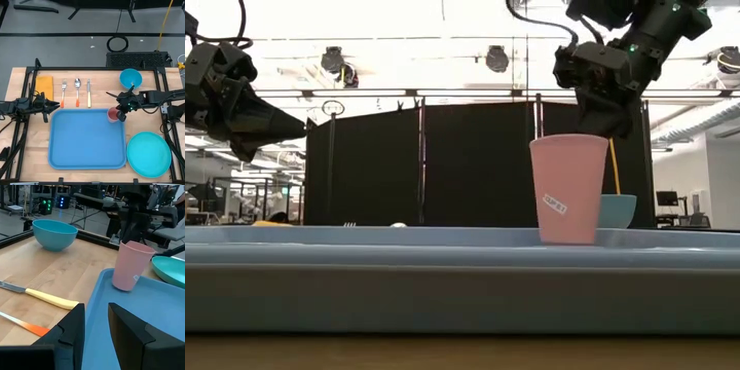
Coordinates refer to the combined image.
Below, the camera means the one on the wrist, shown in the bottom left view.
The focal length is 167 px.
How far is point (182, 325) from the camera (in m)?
0.358
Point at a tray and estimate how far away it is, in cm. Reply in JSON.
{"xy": [170, 319], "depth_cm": 36.9}
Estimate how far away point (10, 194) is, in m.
3.953
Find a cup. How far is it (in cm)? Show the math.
Pixel: (129, 267)
Edges: (123, 290), (139, 242)
Size in pixels = sqrt((139 - 123)^2 + (290 - 242)^2) = 51 px
Real size: about 12.2 cm
Depth = focal length * real size / size in pixels = 167 * 12.2 / 51 = 39.9 cm
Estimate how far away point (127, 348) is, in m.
0.073
